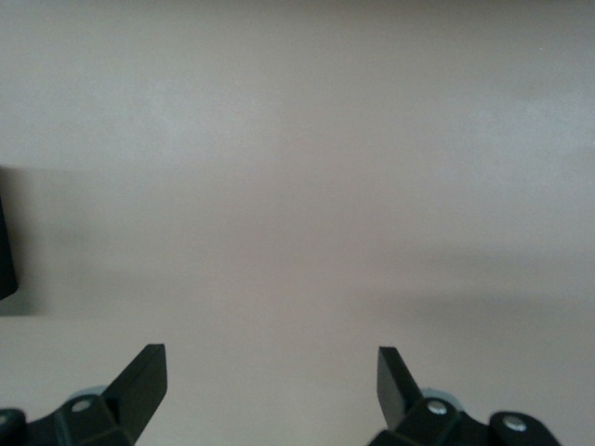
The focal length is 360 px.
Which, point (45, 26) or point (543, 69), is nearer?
point (543, 69)

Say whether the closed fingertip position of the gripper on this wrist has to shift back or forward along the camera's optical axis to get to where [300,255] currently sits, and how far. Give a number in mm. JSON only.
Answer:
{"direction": "forward", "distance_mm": 410}

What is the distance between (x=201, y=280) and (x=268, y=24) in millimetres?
407

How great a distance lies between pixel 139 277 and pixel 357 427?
17.73 inches

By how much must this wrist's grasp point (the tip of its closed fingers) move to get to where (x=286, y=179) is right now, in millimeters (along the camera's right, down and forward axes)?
(-9, -129, 392)

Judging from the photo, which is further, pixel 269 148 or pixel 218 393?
pixel 218 393

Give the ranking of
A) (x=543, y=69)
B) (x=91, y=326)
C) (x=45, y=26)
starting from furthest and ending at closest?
(x=91, y=326) > (x=45, y=26) > (x=543, y=69)

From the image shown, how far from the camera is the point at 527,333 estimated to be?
569mm

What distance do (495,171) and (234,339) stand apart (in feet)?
1.61

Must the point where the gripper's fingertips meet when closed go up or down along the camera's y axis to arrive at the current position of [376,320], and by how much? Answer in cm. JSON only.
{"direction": "down", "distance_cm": 9.5}

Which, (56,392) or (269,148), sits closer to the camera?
(269,148)

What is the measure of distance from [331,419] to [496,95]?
581mm

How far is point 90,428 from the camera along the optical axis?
0.10m

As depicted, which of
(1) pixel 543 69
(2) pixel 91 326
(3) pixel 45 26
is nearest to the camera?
(1) pixel 543 69

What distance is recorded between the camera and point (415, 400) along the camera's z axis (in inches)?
4.50

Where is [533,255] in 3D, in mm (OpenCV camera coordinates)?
(359, 49, 550)

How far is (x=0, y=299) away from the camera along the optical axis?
580mm

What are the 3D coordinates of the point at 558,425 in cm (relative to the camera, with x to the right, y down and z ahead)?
(42.6, 33.1, 58.9)

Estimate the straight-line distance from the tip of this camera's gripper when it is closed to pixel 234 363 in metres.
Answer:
0.49

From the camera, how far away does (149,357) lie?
137 mm

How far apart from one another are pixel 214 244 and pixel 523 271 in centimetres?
48.8

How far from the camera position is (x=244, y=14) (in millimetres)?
522

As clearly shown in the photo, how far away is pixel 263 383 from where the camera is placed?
61.3 centimetres

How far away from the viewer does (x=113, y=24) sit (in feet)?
1.76

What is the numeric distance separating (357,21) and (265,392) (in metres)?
0.61

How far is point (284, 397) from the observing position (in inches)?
24.18

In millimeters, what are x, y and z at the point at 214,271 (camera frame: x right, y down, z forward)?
(-139, 77, 587)
